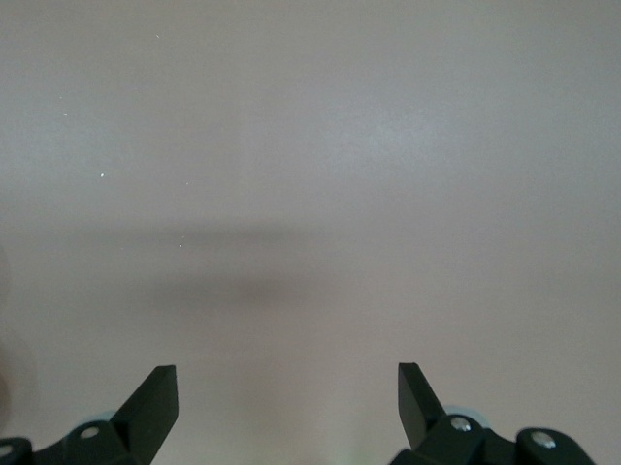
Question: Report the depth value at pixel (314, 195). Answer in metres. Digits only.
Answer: 0.567

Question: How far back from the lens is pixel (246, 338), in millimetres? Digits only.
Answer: 607

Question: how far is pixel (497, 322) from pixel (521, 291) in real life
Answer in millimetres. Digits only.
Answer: 62

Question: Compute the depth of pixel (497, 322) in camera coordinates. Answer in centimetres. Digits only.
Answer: 59.3

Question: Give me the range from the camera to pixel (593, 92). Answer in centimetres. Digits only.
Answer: 53.4

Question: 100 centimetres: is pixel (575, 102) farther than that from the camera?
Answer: no

